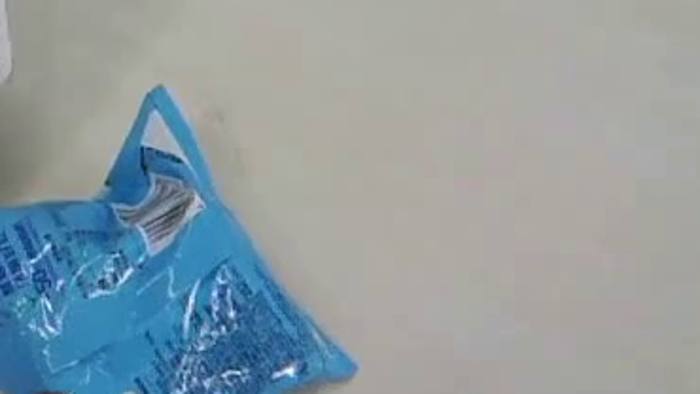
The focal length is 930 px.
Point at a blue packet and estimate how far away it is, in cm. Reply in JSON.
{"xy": [131, 298], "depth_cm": 32.2}
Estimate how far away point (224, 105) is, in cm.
41.8
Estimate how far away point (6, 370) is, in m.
0.32
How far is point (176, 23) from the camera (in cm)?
44.0
